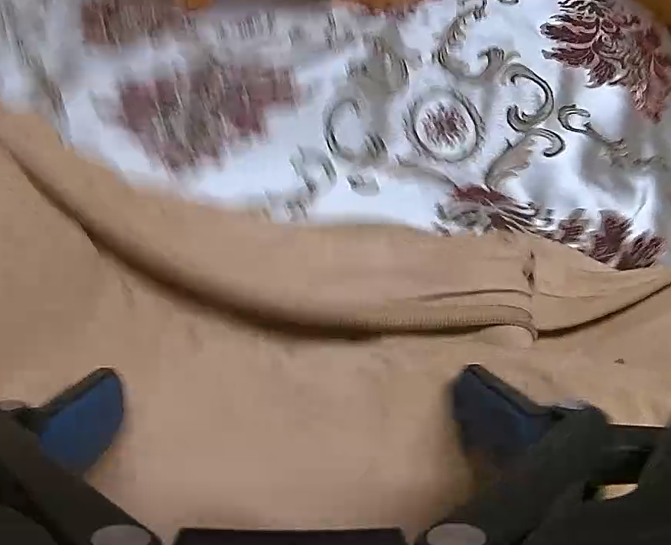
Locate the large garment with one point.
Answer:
(54, 292)

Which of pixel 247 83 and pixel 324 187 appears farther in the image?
pixel 247 83

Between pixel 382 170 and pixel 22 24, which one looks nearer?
pixel 382 170

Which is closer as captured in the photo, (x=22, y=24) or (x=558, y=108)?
(x=558, y=108)

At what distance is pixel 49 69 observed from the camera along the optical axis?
0.488 m

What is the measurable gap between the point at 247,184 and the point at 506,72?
24.5 centimetres

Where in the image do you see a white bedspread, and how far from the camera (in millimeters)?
(506, 139), 418 millimeters

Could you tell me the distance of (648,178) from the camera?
0.343 metres

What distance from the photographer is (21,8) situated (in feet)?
1.673

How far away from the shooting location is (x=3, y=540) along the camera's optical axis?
51 mm

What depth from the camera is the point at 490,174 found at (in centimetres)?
39.7

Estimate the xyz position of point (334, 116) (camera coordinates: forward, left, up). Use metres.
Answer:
(0.433, 0.000, 0.120)

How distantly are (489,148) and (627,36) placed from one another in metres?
0.218

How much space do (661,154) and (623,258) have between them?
0.548 ft

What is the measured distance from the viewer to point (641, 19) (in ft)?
1.623

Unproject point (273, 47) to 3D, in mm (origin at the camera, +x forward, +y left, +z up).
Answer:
(546, 61, 228)

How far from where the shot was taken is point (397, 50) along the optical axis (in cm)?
51.0

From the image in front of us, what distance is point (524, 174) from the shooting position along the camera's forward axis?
1.263ft

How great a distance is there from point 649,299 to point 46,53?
0.568 metres
